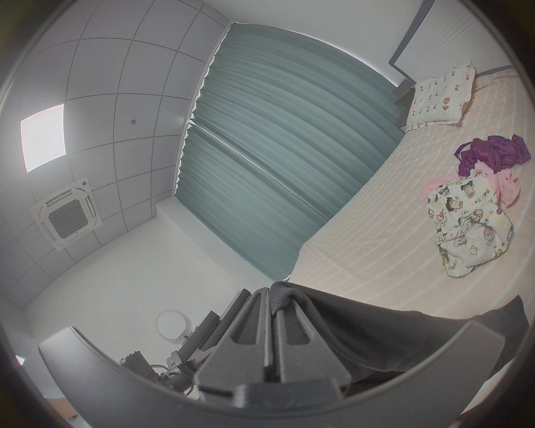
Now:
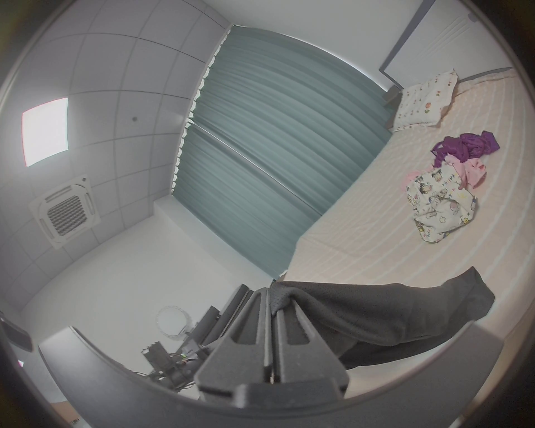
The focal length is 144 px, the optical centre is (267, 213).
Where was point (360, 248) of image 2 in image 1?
[368, 269]
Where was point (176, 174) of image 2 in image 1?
[178, 176]
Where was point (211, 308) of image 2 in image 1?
[211, 312]
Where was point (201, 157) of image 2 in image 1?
[202, 159]
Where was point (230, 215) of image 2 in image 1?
[232, 218]
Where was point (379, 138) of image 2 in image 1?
[390, 137]
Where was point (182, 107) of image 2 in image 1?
[183, 108]
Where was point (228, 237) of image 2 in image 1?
[231, 241]
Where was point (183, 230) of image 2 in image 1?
[185, 233]
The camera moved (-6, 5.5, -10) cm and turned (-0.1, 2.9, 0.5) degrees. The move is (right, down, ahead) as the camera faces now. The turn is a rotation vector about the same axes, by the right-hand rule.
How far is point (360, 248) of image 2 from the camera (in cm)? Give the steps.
Match in image 1: (368, 269)
Lens distortion: too large to triangulate
Estimated depth: about 61.5 cm
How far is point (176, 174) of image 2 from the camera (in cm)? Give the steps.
Match in image 1: (178, 176)
Lens distortion: too large to triangulate
Estimated depth: about 256.2 cm
